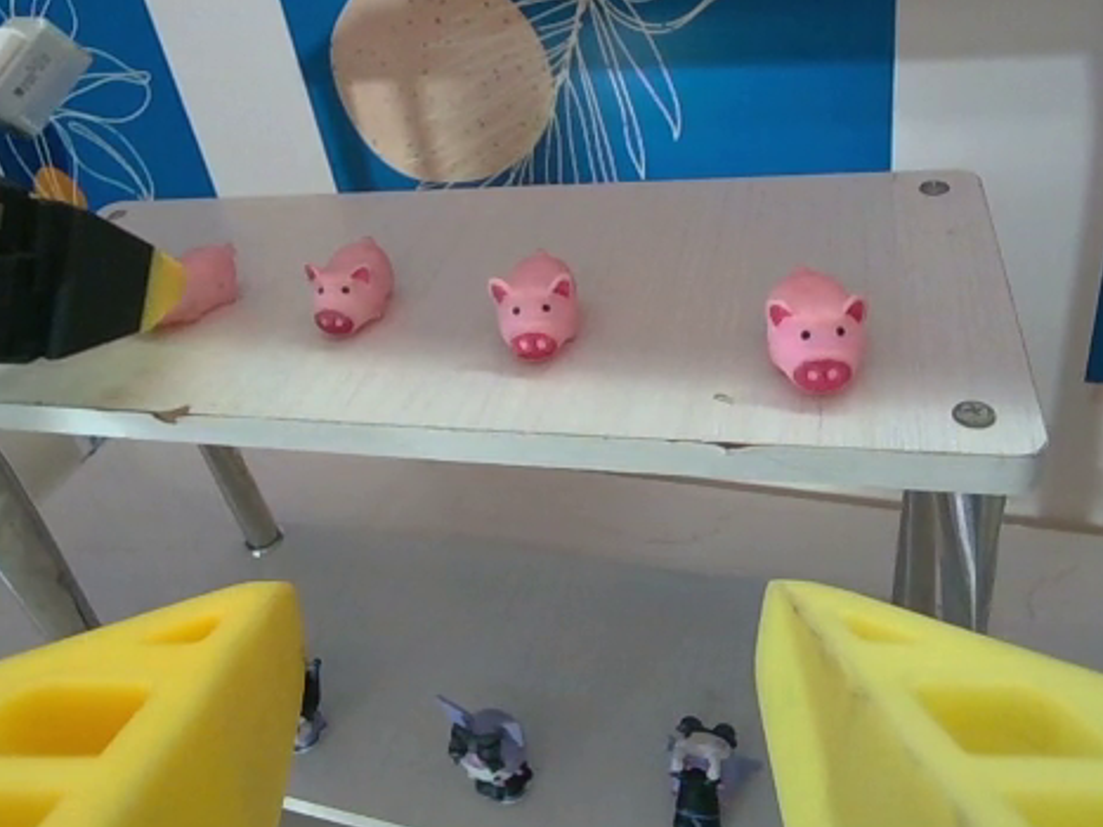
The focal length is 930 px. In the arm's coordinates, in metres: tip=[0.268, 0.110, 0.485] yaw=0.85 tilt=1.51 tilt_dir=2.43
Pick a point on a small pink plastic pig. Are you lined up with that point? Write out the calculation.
Small pink plastic pig: at (818, 331)
Spot straight below the gripper: below the picture
Offset right in the picture ≈ 0.079 m
Offset up in the picture ≈ 0.193 m
Picture right, in the arm's axes = (cos(yaw), sin(yaw)) = (cos(0.85), sin(0.85)) = (0.660, 0.751)
Picture up, in the arm's axes = (-sin(yaw), cos(yaw)) = (-0.751, 0.660)
Move = offset right × picture right + offset up × picture up = 0.079 × (0.660, 0.751) + 0.193 × (-0.751, 0.660) = (-0.093, 0.187) m
Goal = tip + move = (0.268, 0.110) + (-0.093, 0.187) = (0.175, 0.297) m
Distance to move = √((-0.093)² + 0.187²) = 0.209 m
Lined up (within 0.02 m)? 0.209 ≥ 0.02, so no
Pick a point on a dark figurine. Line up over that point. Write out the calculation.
Dark figurine: at (487, 745)
Spot straight below the gripper: below the picture
Offset right in the picture ≈ -0.080 m
Offset up in the picture ≈ 0.229 m
Picture right, in the arm's axes = (cos(yaw), sin(yaw)) = (cos(0.85), sin(0.85)) = (0.660, 0.751)
Picture up, in the arm's axes = (-sin(yaw), cos(yaw)) = (-0.751, 0.660)
Move = offset right × picture right + offset up × picture up = -0.080 × (0.660, 0.751) + 0.229 × (-0.751, 0.660) = (-0.225, 0.091) m
Goal = tip + move = (0.268, 0.110) + (-0.225, 0.091) = (0.043, 0.201) m
Distance to move = √((-0.225)² + 0.091²) = 0.243 m
Lined up before the move (within 0.02 m)? 0.243 ≥ 0.02, so no
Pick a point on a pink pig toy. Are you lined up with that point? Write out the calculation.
Pink pig toy: at (357, 282)
Spot straight below the gripper: below the picture
Offset right in the picture ≈ -0.089 m
Offset up in the picture ≈ 0.274 m
Picture right, in the arm's axes = (cos(yaw), sin(yaw)) = (cos(0.85), sin(0.85)) = (0.660, 0.751)
Picture up, in the arm's axes = (-sin(yaw), cos(yaw)) = (-0.751, 0.660)
Move = offset right × picture right + offset up × picture up = -0.089 × (0.660, 0.751) + 0.274 × (-0.751, 0.660) = (-0.265, 0.114) m
Goal = tip + move = (0.268, 0.110) + (-0.265, 0.114) = (0.003, 0.224) m
Distance to move = √((-0.265)² + 0.114²) = 0.288 m
Lined up (within 0.02 m)? 0.288 ≥ 0.02, so no
